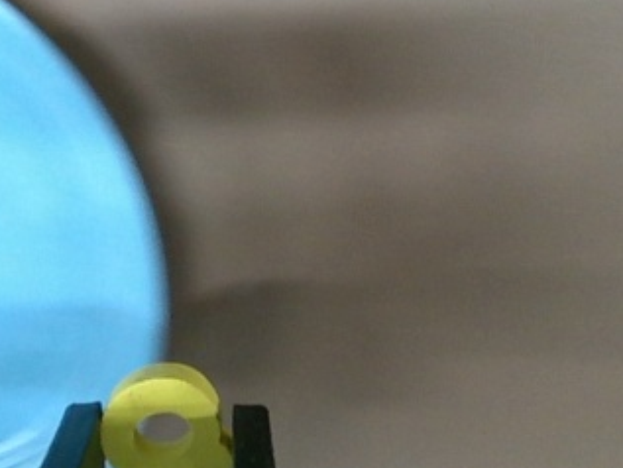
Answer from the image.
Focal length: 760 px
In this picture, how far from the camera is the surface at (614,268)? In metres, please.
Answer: Roughly 0.225 m.
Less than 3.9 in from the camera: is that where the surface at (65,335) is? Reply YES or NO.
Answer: NO.
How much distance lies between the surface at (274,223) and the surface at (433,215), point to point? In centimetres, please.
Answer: Roughly 4.4 cm.
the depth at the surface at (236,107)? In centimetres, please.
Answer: Roughly 20.4 cm.
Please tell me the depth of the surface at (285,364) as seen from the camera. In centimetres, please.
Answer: Roughly 23.4 cm.
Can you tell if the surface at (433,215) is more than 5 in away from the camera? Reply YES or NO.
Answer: YES.
